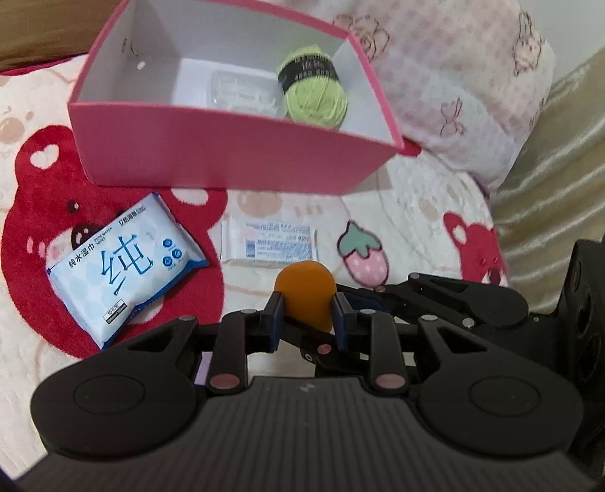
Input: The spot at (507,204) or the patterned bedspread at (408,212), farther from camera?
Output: The spot at (507,204).
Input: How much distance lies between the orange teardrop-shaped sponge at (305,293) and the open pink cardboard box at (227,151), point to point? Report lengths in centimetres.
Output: 12.7 cm.
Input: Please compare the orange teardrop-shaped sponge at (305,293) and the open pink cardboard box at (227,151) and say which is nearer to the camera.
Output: The orange teardrop-shaped sponge.
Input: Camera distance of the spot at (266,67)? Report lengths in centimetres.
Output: 34.7 cm.
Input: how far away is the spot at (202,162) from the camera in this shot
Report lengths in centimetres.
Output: 21.4 cm.
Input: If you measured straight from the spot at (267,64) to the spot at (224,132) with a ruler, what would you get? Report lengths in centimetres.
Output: 22.9 cm.
